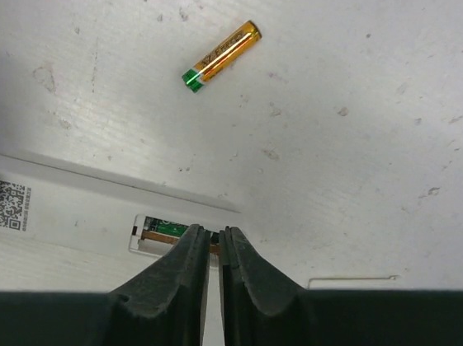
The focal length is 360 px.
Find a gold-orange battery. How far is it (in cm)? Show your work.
Position in the image: (241, 40)
Opposite edges: (187, 85), (256, 27)
Size in the image = sqrt((256 - 187)^2 + (85 - 27)^2) = 90 px
Actual size: about 4.2 cm
Distance = focal length * actual size / size in the image = 360 * 4.2 / 90 = 16.8 cm
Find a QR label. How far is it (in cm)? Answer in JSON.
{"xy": [7, 195], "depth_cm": 17.6}
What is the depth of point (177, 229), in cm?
19.0
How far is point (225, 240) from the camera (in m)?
0.124
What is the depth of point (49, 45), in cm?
17.1
